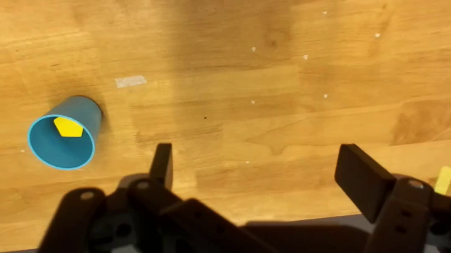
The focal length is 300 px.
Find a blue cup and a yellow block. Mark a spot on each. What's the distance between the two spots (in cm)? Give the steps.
Blue cup: pixel (65, 153), depth ≈ 41.0 cm
Yellow block: pixel (69, 128), depth ≈ 41.7 cm
Difference across the image ≈ 3.4 cm
Depth difference = 41.7 − 41.0 = 0.7 cm
Distance = √(difference across the image² + depth difference²) = √(3.4² + 0.7²) = 3.5 cm
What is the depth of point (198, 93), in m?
0.428
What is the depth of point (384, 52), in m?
0.407
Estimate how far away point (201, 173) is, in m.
0.495
